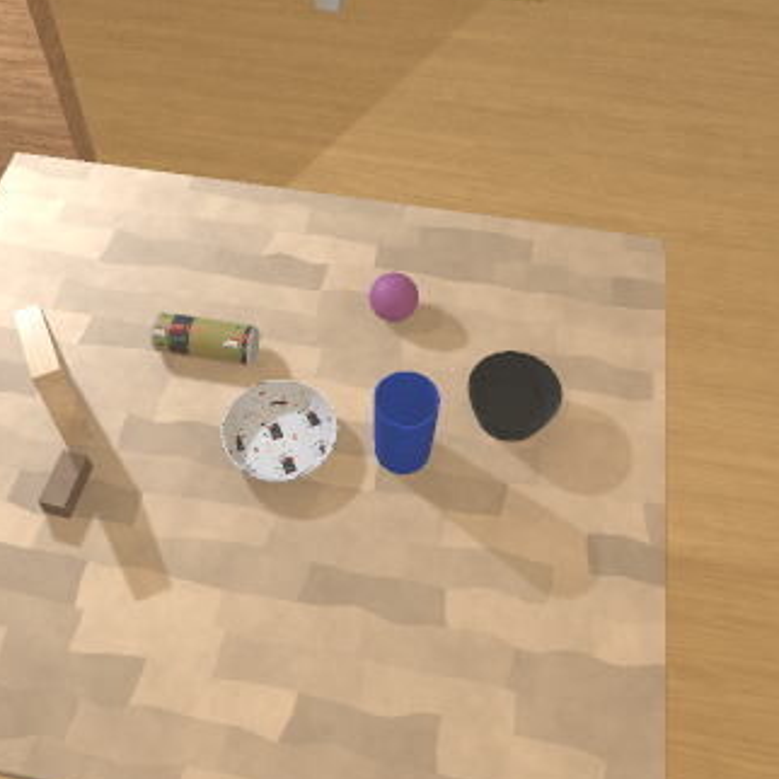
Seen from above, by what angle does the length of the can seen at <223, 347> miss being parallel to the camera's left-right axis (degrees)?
9°

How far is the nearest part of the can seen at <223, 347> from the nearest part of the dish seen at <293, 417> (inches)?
1.6 inches

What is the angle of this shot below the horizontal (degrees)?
58°

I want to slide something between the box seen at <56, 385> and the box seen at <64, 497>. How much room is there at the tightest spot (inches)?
0.9 inches

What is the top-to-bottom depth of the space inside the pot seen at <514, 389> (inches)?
2.0 inches

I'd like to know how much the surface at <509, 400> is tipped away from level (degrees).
0°

